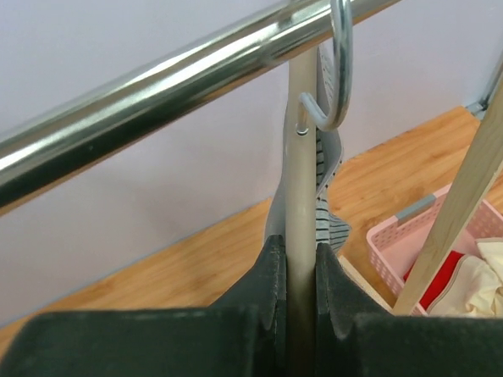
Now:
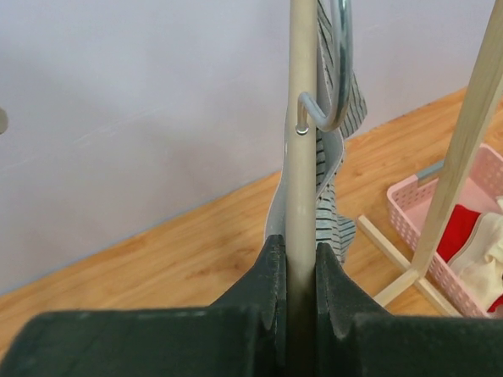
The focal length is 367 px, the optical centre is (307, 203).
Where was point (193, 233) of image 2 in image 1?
[165, 275]
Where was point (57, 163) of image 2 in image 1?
[10, 218]
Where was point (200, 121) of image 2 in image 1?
[169, 165]
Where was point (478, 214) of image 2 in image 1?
[459, 256]
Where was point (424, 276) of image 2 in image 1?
hidden
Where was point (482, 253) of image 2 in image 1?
[462, 300]
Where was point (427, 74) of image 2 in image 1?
[405, 105]
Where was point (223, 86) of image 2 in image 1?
[193, 130]
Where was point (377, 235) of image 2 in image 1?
[357, 277]
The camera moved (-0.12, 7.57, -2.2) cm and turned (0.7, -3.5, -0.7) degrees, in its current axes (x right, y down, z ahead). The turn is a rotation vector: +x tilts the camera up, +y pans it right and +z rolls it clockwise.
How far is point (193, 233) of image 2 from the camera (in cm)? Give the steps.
In image 1: (165, 275)
Lens distortion: small
Without the rotation = (165, 275) rotated by (-0.7, 3.5, 0.7) degrees = (189, 277)
Disparity in y = 277 - 233 = 44 px
Pixels from centre = 277 - 203 = 74 px
Depth = (focal length * move down - pixels from centre * move ahead) / disparity = (367 * 7.57 - 74 * (-2.2)) / 44 = (2778.19 - (-162.8)) / 44 = 2940.99 / 44 = 66.8 cm
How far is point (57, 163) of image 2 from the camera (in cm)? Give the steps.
In image 1: (10, 218)
Lens distortion: too large to triangulate
Depth by eye ≈ 50.3 cm
